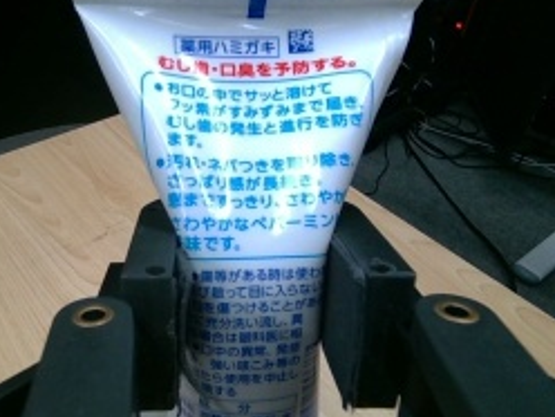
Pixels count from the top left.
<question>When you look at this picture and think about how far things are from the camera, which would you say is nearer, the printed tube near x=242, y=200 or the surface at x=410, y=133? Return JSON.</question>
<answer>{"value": "printed tube near x=242, y=200"}</answer>
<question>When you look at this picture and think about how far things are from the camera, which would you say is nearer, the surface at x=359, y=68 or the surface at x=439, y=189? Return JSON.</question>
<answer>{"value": "surface at x=359, y=68"}</answer>
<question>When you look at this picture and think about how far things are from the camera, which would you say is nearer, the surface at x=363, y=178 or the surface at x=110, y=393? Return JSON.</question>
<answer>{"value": "surface at x=110, y=393"}</answer>
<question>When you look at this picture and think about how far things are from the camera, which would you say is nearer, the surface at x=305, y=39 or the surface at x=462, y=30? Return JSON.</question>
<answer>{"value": "surface at x=305, y=39"}</answer>
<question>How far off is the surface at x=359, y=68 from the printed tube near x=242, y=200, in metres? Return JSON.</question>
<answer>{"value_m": 0.030}</answer>
